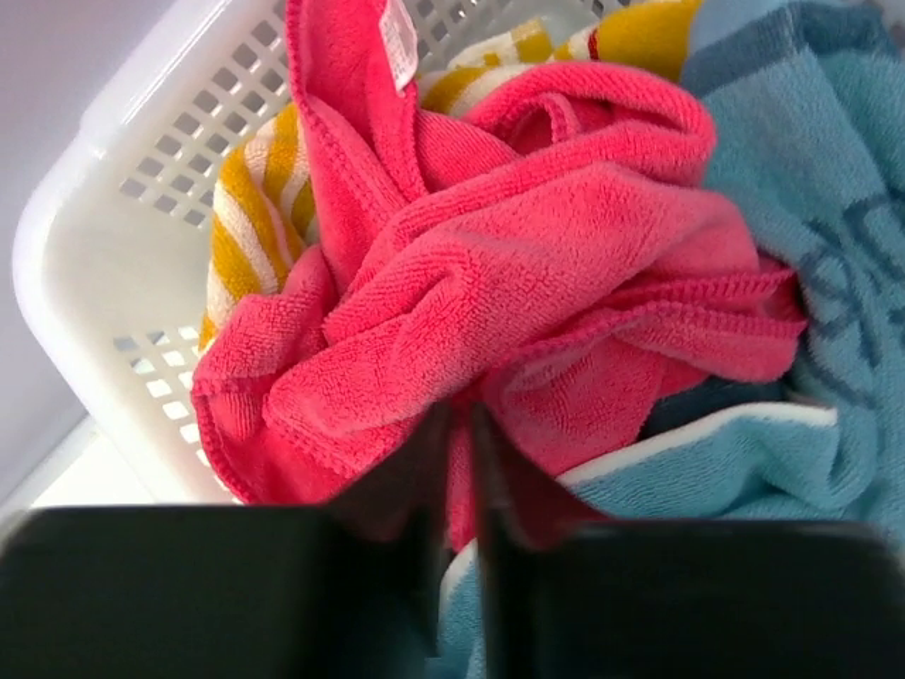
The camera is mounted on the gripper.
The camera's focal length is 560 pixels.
* **the white plastic lattice basket seen at (111, 253) depth estimate:** 194 millimeters.
* **the hot pink terry towel seen at (526, 255) separation from fingertips:** 46 millimeters.
* **fingertip approach offset of the light blue terry towel seen at (799, 81):** 62 millimeters.
* **lateral move to align with the white plastic lattice basket seen at (111, 253):** 123 millimeters to the left.
